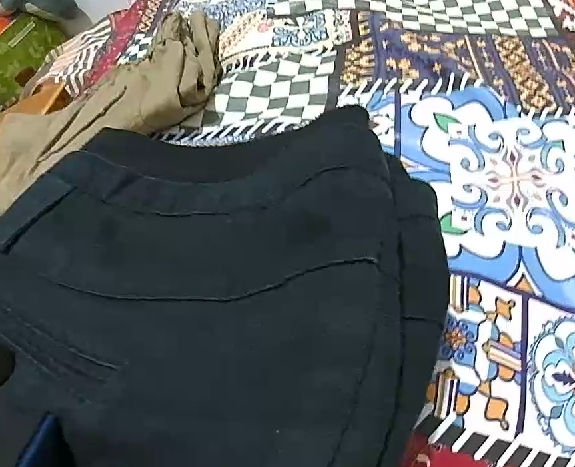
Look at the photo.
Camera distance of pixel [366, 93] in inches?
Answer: 10.2 in
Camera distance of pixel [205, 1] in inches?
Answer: 19.1 in
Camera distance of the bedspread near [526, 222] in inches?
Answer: 7.2 in
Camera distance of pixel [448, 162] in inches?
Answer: 8.4 in
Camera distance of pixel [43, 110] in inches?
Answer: 27.1 in
